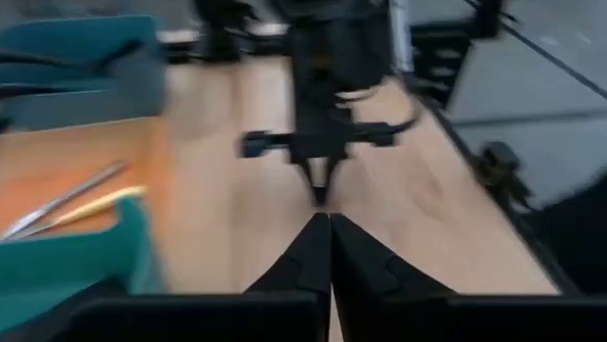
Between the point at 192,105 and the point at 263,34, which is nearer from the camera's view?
the point at 192,105

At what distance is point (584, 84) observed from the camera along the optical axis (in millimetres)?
2391

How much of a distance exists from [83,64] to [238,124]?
11.47 inches

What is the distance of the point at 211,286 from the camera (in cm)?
34.5

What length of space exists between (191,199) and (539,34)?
360.2 centimetres

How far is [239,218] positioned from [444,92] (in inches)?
26.30

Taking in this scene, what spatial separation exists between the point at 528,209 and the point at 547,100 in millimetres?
2349

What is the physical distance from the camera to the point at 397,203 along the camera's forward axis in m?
0.42

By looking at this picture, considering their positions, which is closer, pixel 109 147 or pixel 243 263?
pixel 243 263

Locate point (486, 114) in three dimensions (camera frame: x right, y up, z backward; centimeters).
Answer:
(116.0, 35.6, -210.9)

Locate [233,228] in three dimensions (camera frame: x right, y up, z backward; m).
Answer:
(-0.085, -0.069, -0.399)

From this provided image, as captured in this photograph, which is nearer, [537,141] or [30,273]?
[30,273]

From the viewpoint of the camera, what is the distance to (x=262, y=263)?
36.4 centimetres

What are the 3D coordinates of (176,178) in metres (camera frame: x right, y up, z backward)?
(-0.177, -0.010, -0.459)

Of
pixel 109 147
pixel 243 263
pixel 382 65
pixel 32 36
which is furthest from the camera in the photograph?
pixel 32 36

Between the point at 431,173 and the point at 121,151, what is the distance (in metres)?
0.44

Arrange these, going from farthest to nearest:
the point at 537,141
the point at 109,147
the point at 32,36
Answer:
the point at 537,141 > the point at 32,36 > the point at 109,147

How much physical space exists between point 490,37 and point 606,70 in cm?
255.2

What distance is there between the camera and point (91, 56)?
0.60 metres

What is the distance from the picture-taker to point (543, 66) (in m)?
2.56

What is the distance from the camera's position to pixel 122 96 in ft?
1.66

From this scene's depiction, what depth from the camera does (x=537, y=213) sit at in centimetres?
40.2

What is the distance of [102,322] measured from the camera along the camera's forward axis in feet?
0.11
